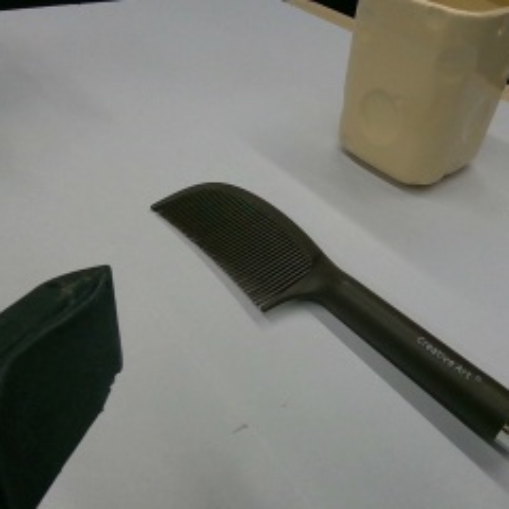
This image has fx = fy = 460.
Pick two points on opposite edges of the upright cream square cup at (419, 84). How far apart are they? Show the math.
Physical span: about 9.6 cm
Endpoints: (346, 73), (499, 97)
Span in pixels = sqrt((499 - 346)^2 + (97 - 73)^2) = 155 px
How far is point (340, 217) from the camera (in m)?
0.276
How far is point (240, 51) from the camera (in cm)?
46.3
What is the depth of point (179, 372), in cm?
19.0
